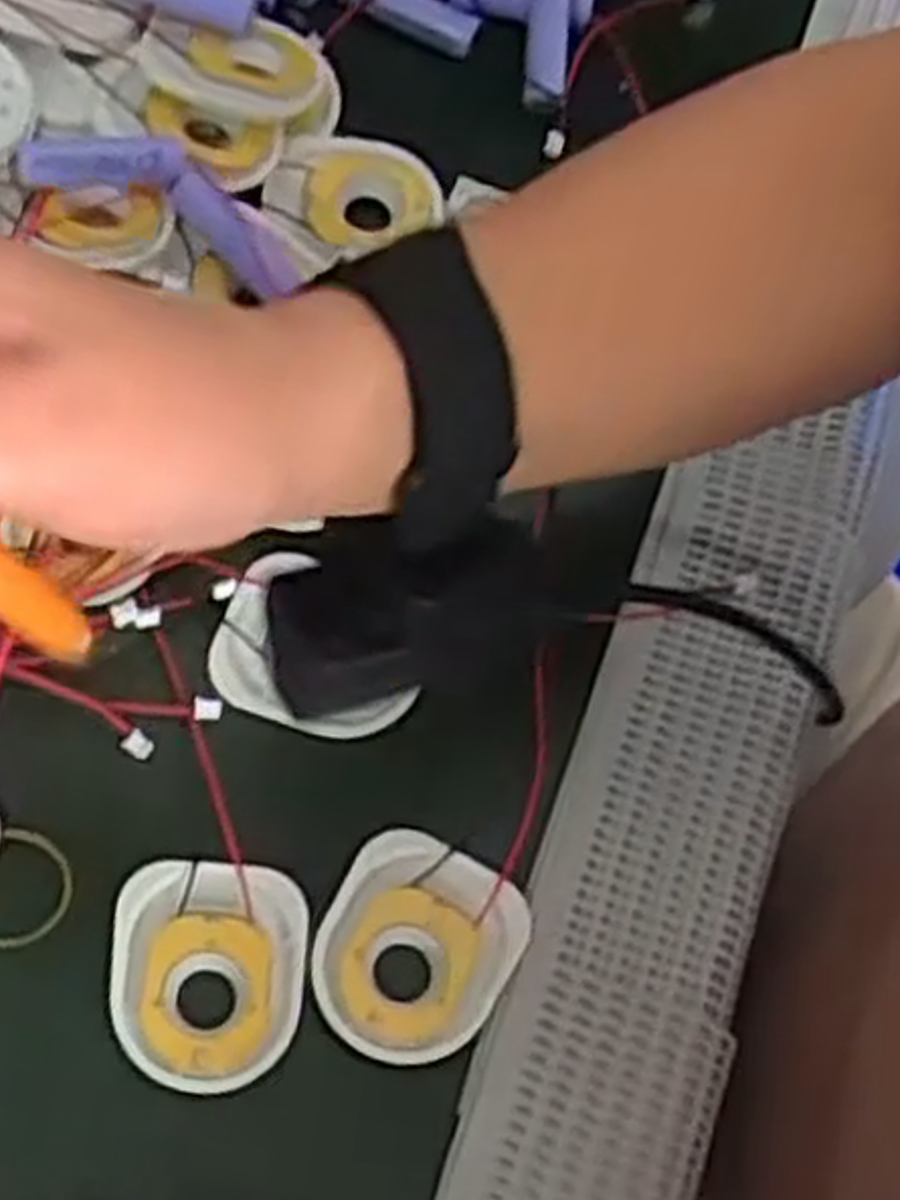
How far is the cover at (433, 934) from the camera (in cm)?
38.7
